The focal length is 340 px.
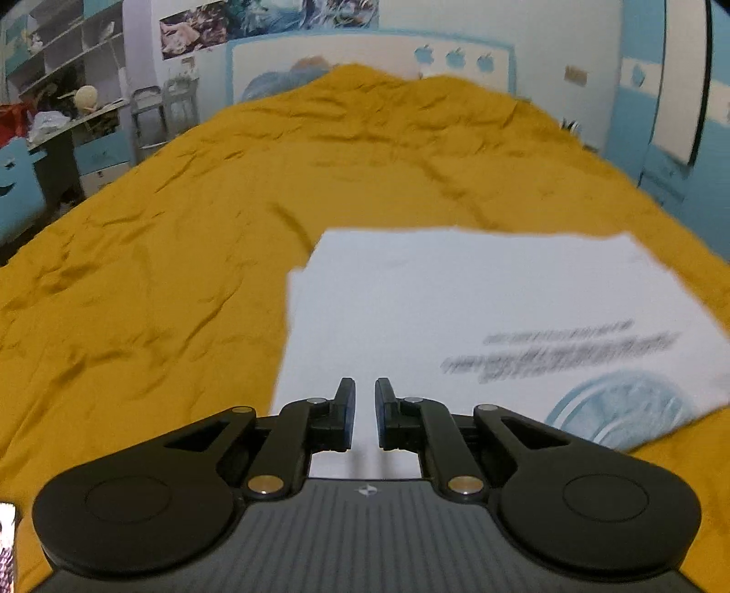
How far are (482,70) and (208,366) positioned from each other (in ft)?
6.441

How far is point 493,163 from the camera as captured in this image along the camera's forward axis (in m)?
0.721

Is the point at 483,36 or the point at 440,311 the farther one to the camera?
the point at 483,36

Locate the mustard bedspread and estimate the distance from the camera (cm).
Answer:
(160, 273), 35.9 cm

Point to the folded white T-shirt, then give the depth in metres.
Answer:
(478, 319), 0.291 metres

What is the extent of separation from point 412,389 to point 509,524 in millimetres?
181

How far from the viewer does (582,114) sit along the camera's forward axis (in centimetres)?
160.2

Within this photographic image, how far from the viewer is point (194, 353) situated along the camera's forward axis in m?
0.266

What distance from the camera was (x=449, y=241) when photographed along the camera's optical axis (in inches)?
15.64

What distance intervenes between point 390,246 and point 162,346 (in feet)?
0.885

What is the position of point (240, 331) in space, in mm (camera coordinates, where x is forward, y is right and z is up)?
(292, -116, -25)

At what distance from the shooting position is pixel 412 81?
4.057ft

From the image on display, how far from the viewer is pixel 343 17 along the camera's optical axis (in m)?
1.343

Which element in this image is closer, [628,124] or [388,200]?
[388,200]

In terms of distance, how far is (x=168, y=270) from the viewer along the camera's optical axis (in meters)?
0.364

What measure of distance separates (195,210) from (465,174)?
1.711 feet

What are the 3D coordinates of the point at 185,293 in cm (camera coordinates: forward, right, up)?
(33.1, -19.9, 1.2)

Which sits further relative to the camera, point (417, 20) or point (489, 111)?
point (417, 20)

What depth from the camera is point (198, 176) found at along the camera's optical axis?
66.2cm
